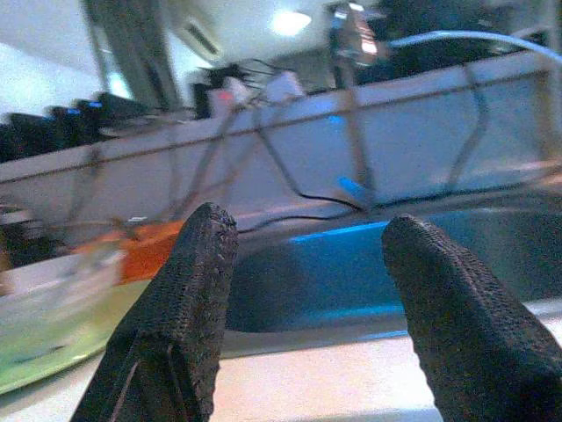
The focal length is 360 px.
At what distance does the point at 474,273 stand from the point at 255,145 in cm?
59.3

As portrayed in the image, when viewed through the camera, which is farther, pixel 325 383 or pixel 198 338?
pixel 325 383

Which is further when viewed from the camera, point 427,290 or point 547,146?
point 547,146

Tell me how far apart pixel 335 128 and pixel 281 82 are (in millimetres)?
124

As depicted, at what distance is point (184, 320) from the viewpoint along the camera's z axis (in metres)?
0.06

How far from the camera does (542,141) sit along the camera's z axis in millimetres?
615

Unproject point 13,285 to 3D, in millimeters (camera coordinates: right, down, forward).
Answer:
(-269, 72, 348)

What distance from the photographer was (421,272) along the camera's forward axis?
0.271 ft

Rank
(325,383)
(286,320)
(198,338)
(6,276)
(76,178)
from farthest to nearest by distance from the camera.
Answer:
1. (76,178)
2. (286,320)
3. (6,276)
4. (325,383)
5. (198,338)

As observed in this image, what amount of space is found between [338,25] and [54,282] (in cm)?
42.2

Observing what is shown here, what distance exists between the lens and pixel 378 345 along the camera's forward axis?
222mm

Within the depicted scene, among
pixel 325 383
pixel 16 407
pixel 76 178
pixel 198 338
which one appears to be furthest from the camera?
pixel 76 178

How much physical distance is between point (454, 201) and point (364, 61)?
31.1 cm

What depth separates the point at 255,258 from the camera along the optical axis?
55.4 cm

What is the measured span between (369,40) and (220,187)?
37.0 cm

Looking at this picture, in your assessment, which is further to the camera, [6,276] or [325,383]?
[6,276]

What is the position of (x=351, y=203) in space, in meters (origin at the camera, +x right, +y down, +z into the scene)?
(0.122, -0.015, 0.639)

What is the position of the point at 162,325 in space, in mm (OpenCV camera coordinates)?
(-21, 20, 61)

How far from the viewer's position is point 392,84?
596 millimetres

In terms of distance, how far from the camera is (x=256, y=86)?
2.168 ft

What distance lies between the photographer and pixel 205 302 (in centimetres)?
7.1

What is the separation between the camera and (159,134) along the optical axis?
65.0 cm
